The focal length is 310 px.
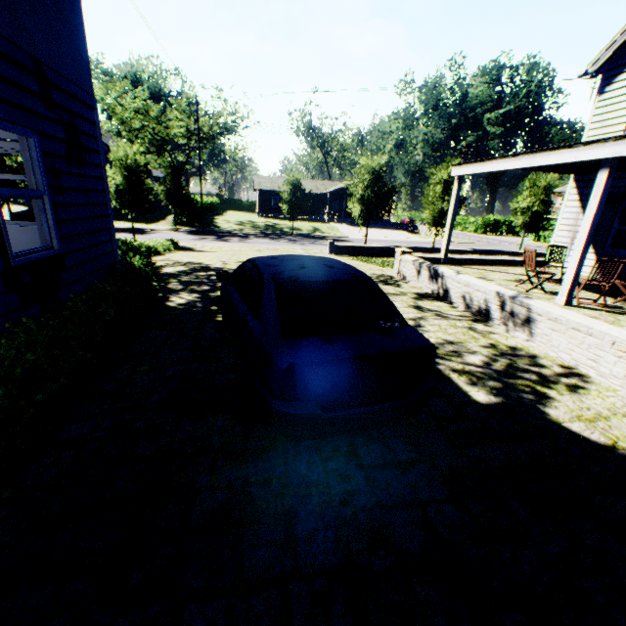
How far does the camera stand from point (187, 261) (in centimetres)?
1248

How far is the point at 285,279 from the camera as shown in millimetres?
3600

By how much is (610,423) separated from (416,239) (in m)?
37.4

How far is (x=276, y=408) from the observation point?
2.76 metres

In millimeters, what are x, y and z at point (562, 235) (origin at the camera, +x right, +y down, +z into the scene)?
(9800, -3049, 12273)

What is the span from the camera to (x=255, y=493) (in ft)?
8.87

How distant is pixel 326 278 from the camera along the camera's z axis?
12.1ft

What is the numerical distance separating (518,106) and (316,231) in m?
61.4

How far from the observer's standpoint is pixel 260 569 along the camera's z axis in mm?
2148

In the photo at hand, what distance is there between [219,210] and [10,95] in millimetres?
66323

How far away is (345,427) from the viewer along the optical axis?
2.93 metres

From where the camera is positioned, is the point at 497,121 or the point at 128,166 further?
the point at 497,121

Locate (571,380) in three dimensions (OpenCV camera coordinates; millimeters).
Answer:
(4110, 1064, 4973)

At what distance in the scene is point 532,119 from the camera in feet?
231

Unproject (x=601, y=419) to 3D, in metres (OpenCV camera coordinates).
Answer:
(3.71, 1.37, 4.03)

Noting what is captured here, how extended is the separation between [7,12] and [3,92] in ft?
3.25

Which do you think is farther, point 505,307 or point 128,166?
point 128,166

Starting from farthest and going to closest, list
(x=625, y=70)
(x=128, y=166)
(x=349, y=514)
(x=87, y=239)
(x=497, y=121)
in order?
(x=497, y=121) > (x=128, y=166) > (x=625, y=70) > (x=87, y=239) > (x=349, y=514)

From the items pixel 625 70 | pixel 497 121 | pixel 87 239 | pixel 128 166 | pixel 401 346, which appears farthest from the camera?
pixel 497 121

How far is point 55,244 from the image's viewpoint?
4590 mm

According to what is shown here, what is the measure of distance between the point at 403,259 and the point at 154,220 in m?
35.8

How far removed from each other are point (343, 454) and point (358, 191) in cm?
2340

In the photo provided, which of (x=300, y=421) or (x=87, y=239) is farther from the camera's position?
(x=87, y=239)
